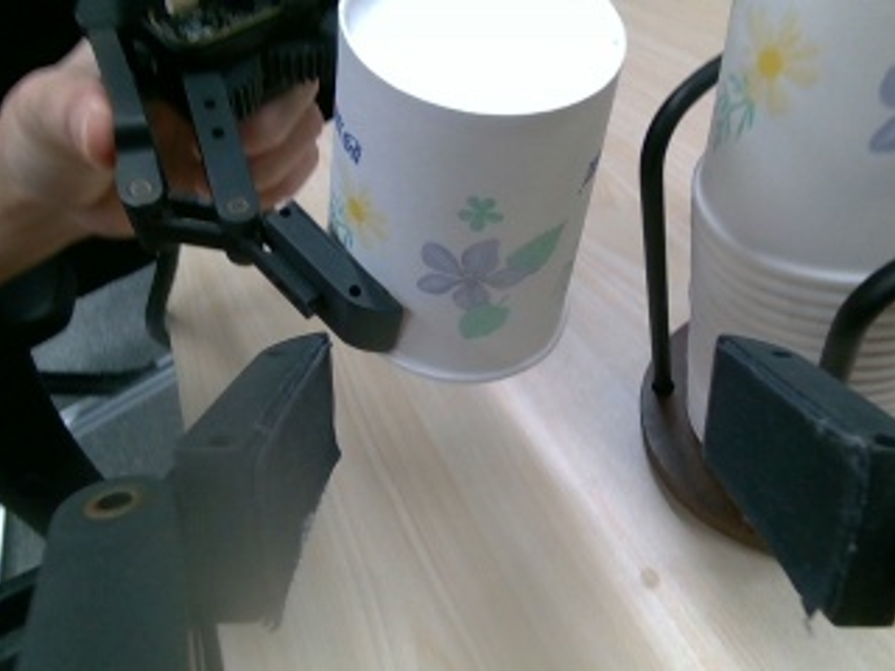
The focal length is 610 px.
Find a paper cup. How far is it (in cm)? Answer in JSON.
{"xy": [474, 79], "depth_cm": 10.6}
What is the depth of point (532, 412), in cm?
26.0
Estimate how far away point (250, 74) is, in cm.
17.0
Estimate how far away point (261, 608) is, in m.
0.068
